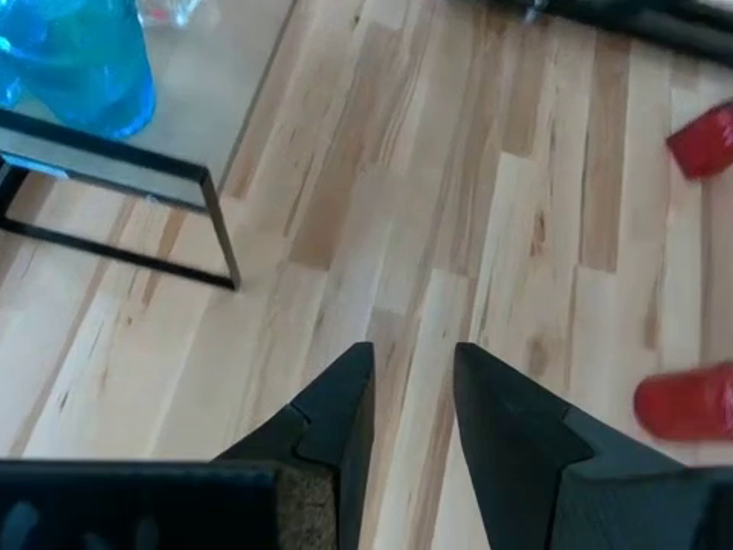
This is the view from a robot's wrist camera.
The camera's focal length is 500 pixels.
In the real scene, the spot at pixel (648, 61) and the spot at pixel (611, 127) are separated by 11.6 cm, point to point.
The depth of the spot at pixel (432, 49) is 53.1 cm.
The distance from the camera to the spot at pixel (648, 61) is 56.5 cm.
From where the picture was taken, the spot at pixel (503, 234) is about 46.9 cm away.
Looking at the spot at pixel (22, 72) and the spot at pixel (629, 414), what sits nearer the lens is the spot at pixel (22, 72).
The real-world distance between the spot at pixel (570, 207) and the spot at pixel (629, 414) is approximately 20.2 cm.
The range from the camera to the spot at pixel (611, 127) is 52.6 cm.
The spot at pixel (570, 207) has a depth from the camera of 48.7 cm.
